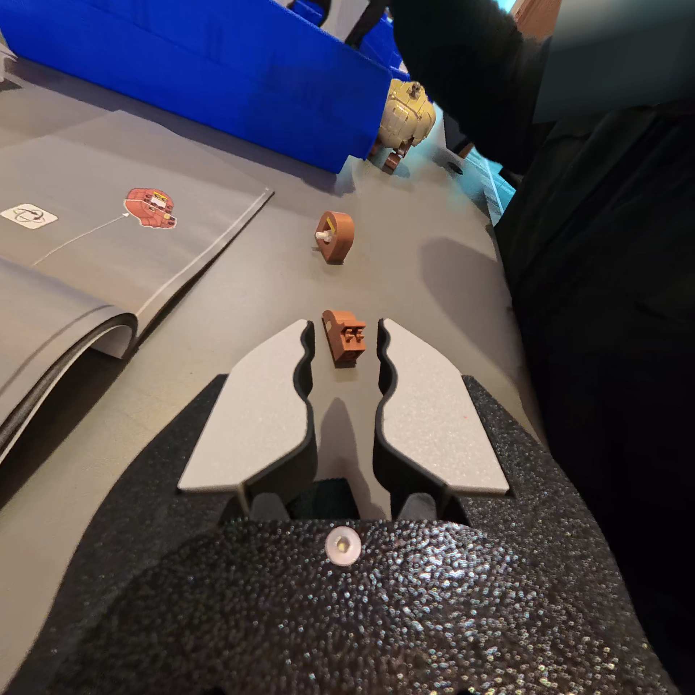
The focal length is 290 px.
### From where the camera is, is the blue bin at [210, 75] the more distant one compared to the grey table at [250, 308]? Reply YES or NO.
YES.

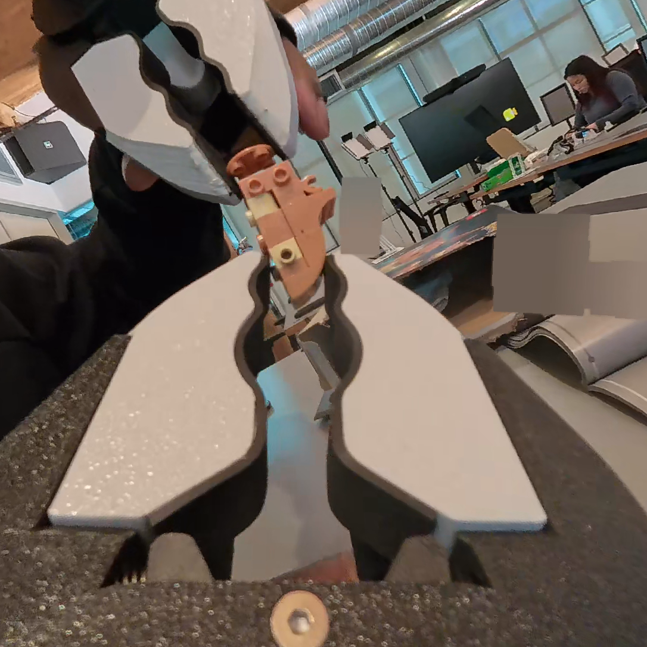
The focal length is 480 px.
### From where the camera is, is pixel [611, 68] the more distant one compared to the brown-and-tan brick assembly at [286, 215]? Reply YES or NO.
YES.

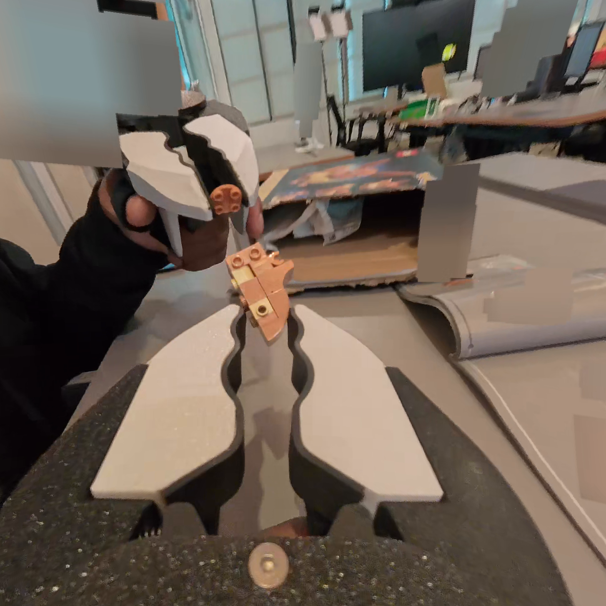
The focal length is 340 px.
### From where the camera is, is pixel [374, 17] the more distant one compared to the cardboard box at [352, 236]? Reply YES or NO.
YES.

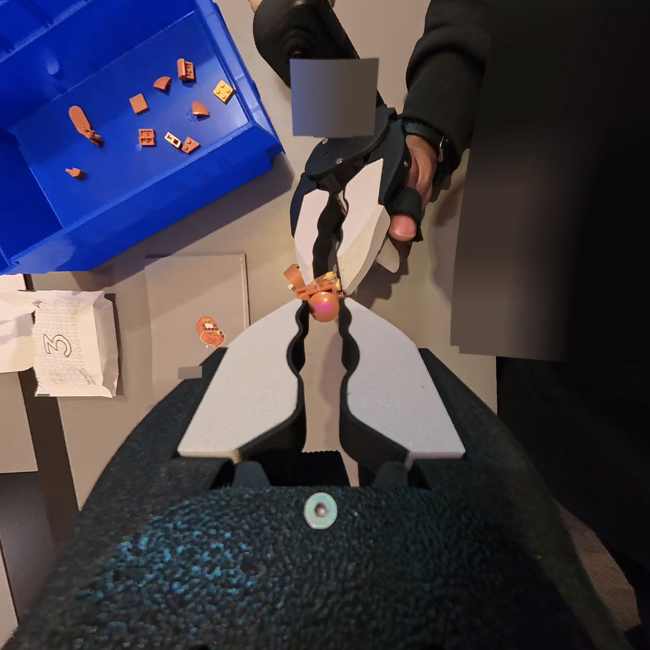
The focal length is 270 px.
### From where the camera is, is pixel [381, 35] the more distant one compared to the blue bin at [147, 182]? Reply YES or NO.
YES.

